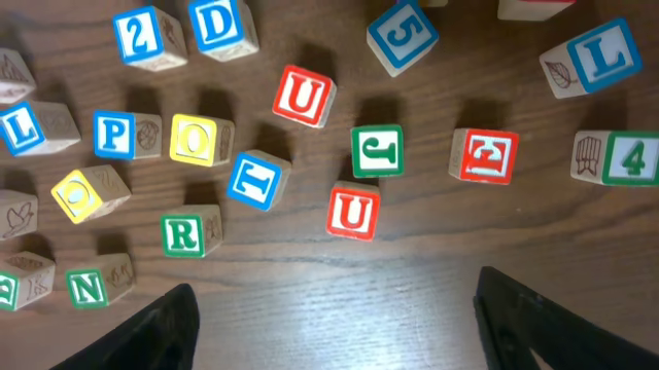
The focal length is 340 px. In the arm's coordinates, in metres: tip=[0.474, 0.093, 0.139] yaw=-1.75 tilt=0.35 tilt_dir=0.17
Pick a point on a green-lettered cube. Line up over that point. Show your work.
Green-lettered cube: at (378, 162)
Where the gripper would land: (350, 221)
Offset right in the picture ≈ 0.017 m
Offset up in the picture ≈ 0.037 m
Picture right, in the arm's axes = (cos(yaw), sin(yaw)) = (cos(-1.75), sin(-1.75)) = (-0.178, -0.984)
Picture up, in the arm's axes = (-sin(yaw), cos(yaw)) = (0.984, -0.178)
Move = offset right × picture right + offset up × picture up = 0.017 × (-0.178, -0.984) + 0.037 × (0.984, -0.178) = (0.033, -0.023) m
New position = tip + move = (0.474, 0.093) + (0.033, -0.023) = (0.507, 0.070) m
Length of the move = √(0.033² + (-0.023)²) = 0.040 m
Lined up before the move (within 0.02 m)? 0.040 ≥ 0.02, so no
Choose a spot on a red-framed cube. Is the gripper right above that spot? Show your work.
Red-framed cube: at (307, 88)
Where the gripper would land: (350, 221)
Offset right in the picture ≈ -0.026 m
Offset up in the picture ≈ 0.081 m
Picture right, in the arm's axes = (cos(yaw), sin(yaw)) = (cos(-1.75), sin(-1.75)) = (-0.178, -0.984)
Picture up, in the arm's axes = (-sin(yaw), cos(yaw)) = (0.984, -0.178)
Move = offset right × picture right + offset up × picture up = -0.026 × (-0.178, -0.984) + 0.081 × (0.984, -0.178) = (0.084, 0.011) m
New position = tip + move = (0.474, 0.093) + (0.084, 0.011) = (0.558, 0.104) m
Length of the move = √(0.084² + 0.011²) = 0.085 m
Lined up (within 0.02 m)? 0.085 ≥ 0.02, so no
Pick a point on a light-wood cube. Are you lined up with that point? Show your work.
Light-wood cube: at (26, 268)
Where the gripper would land: (350, 221)
Offset right in the picture ≈ -0.253 m
Offset up in the picture ≈ -0.048 m
Picture right, in the arm's axes = (cos(yaw), sin(yaw)) = (cos(-1.75), sin(-1.75)) = (-0.178, -0.984)
Picture up, in the arm's axes = (-sin(yaw), cos(yaw)) = (0.984, -0.178)
Move = offset right × picture right + offset up × picture up = -0.253 × (-0.178, -0.984) + (-0.048) × (0.984, -0.178) = (-0.002, 0.257) m
New position = tip + move = (0.474, 0.093) + (-0.002, 0.257) = (0.472, 0.350) m
Length of the move = √((-0.002)² + 0.257²) = 0.257 m
Lined up (within 0.02 m)? 0.257 ≥ 0.02, so no
